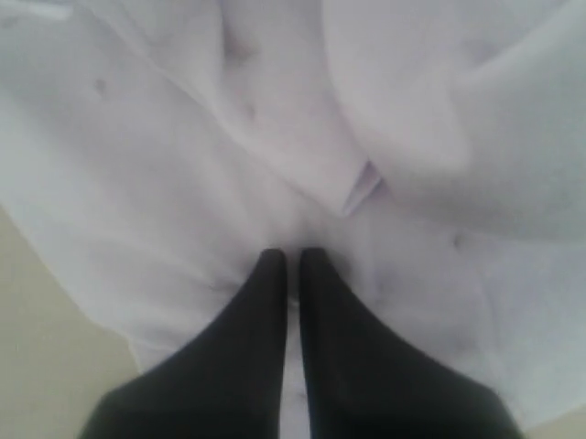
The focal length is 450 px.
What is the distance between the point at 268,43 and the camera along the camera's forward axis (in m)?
0.114

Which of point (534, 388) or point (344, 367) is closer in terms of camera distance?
point (344, 367)

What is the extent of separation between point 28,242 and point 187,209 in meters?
0.049

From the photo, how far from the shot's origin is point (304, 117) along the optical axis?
4.66 inches

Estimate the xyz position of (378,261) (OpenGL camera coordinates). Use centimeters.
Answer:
(2.4, -1.7, -12.6)

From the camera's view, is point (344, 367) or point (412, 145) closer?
point (344, 367)

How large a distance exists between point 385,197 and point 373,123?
0.021m

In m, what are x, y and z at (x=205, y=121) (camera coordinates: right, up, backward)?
(-0.023, 0.021, -0.123)

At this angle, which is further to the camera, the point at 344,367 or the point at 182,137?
the point at 182,137

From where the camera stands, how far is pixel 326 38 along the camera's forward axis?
0.112 m

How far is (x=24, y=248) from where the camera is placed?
13.5 centimetres

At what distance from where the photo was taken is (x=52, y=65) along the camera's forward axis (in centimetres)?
11.8

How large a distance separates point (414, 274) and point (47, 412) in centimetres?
11.9

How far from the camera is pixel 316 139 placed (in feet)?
0.393

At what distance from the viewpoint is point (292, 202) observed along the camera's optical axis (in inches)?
4.93

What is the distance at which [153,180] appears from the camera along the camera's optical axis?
12.5cm

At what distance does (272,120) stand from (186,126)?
2.4 cm

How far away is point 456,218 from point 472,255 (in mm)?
12

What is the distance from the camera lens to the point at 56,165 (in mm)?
123

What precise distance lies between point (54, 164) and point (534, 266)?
0.430 ft

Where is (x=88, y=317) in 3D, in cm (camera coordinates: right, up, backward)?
(-6.0, -3.5, -13.5)
